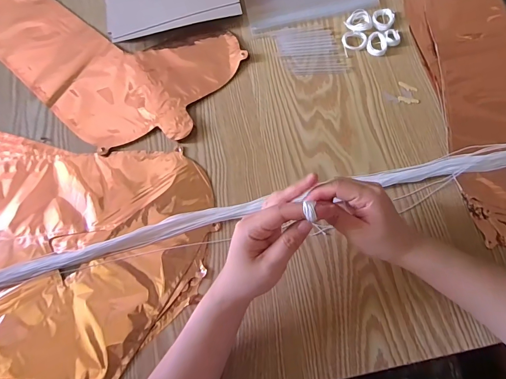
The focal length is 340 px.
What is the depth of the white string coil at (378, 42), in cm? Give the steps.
Edge pixels: (377, 31), (377, 56)
Physical size ≈ 3.7 cm
Size in the image = 56 − 31 = 25 px
Distance from the camera = focal length × physical size / size in the image = 340 × 3.7 / 25 = 50.3 cm
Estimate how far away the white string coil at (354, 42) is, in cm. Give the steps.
Edge pixels: (341, 41), (367, 41)
Physical size ≈ 3.8 cm
Size in the image = 367 − 341 = 26 px
Distance from the camera = focal length × physical size / size in the image = 340 × 3.8 / 26 = 49.7 cm
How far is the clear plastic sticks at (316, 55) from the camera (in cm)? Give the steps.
Edge pixels: (278, 54), (344, 50)
Physical size ≈ 9.6 cm
Size in the image = √((344 − 278)² + (54 − 50)²) = 66 px
Distance from the camera = focal length × physical size / size in the image = 340 × 9.6 / 66 = 49.5 cm
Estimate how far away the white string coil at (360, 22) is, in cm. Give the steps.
Edge pixels: (344, 22), (371, 22)
Physical size ≈ 4.1 cm
Size in the image = 371 − 344 = 27 px
Distance from the camera = focal length × physical size / size in the image = 340 × 4.1 / 27 = 51.6 cm
